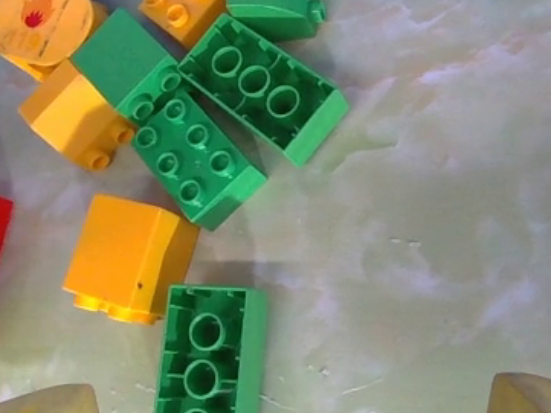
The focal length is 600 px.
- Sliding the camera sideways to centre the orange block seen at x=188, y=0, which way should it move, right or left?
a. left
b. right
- a
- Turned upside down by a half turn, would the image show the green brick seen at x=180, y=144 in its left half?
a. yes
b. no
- b
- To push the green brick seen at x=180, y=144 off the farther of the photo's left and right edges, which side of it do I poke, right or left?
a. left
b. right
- a
